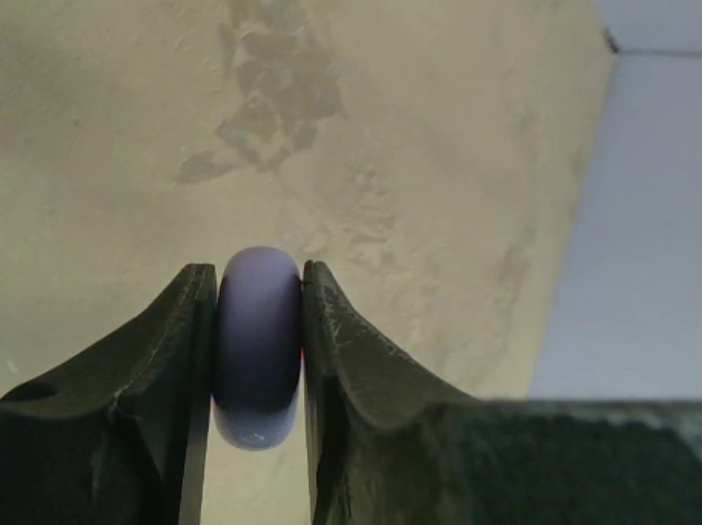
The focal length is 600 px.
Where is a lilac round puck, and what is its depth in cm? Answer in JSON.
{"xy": [257, 330], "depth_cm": 12.3}
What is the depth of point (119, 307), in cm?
24.4
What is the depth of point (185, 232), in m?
0.264
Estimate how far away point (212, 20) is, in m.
0.257
